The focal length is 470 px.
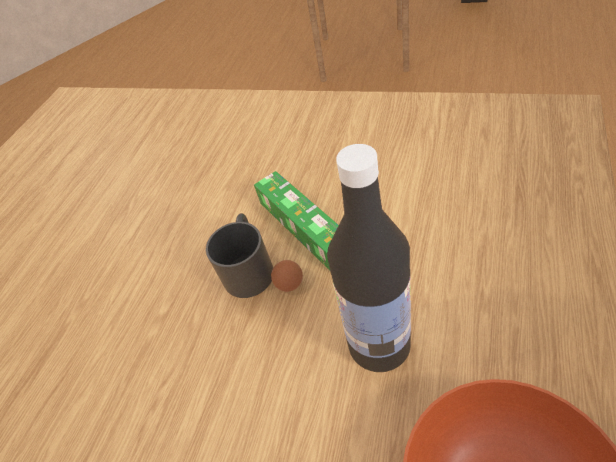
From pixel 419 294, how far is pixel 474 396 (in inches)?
6.37

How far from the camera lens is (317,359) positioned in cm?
57.3

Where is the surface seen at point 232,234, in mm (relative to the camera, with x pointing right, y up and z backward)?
(-105, -5, -653)

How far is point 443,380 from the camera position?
0.531m

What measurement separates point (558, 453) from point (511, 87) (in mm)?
1789

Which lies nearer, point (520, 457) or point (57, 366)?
point (520, 457)

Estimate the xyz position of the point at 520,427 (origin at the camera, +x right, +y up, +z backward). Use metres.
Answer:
(0.212, -0.197, -0.469)

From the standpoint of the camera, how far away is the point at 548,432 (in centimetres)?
45.6

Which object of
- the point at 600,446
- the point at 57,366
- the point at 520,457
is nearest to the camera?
the point at 600,446

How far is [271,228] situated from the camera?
0.723 metres

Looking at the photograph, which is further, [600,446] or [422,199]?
[422,199]

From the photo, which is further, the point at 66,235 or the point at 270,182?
the point at 66,235

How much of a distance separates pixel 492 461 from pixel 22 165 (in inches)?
38.08

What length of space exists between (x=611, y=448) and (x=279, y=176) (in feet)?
1.711

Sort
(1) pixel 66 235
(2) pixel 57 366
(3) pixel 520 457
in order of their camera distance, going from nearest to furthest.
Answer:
(3) pixel 520 457 → (2) pixel 57 366 → (1) pixel 66 235

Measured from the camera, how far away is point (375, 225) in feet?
1.261

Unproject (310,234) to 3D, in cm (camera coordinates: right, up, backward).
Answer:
(0.4, -0.5, -64.3)

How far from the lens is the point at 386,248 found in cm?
39.7

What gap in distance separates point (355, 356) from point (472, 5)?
2.405 meters

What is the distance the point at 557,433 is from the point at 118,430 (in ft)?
1.570

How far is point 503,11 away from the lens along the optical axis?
2.312 m

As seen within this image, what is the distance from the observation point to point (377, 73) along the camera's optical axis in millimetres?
2160

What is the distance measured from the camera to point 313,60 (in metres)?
2.327
